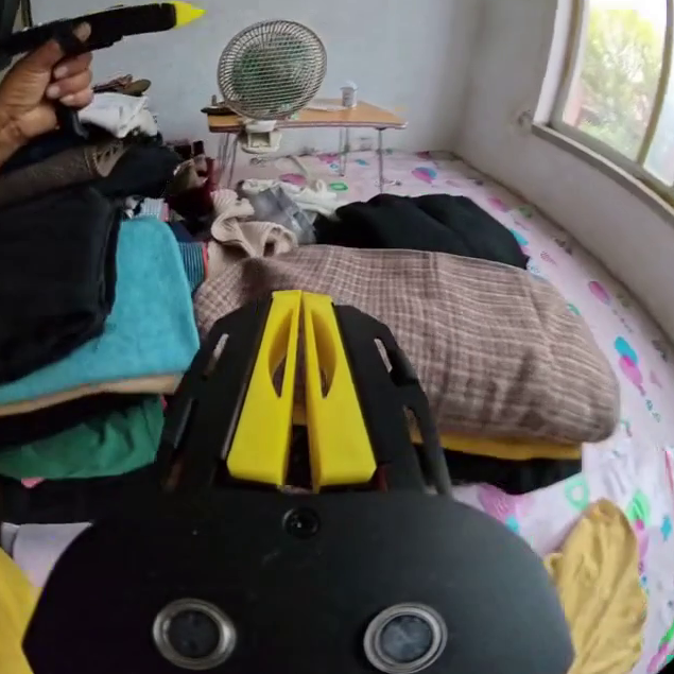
Determine whether the surface at (469, 115) is positioned farther from the camera than the surface at (191, 472). -> yes
Which is nearer to the camera, would you say: the surface at (474, 167) or the surface at (436, 81)? Use a full sentence. -> Weighing the surface at (474, 167) against the surface at (436, 81) for camera distance, the nearer is the surface at (436, 81).
Give the depth of the surface at (202, 143) relative to the camera. Use a full sentence. -> The estimated depth of the surface at (202, 143) from the camera is 4.6 ft.
